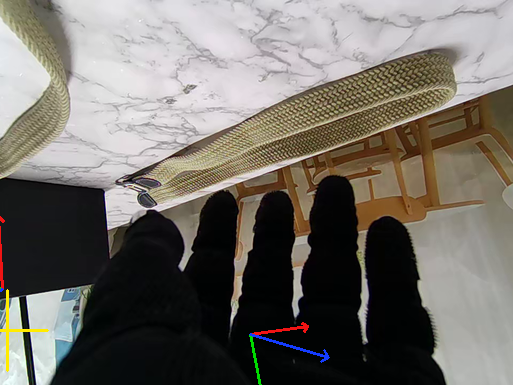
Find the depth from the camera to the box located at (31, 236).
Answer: 368 millimetres
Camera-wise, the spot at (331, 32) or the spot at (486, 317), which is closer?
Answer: the spot at (331, 32)
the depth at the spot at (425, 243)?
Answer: 532 millimetres
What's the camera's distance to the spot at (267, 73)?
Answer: 249 millimetres
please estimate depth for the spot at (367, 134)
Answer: 342 millimetres
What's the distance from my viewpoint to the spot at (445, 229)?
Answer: 526 millimetres
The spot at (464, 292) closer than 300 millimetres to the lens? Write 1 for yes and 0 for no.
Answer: 0
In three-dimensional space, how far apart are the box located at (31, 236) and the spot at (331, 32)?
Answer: 410 millimetres
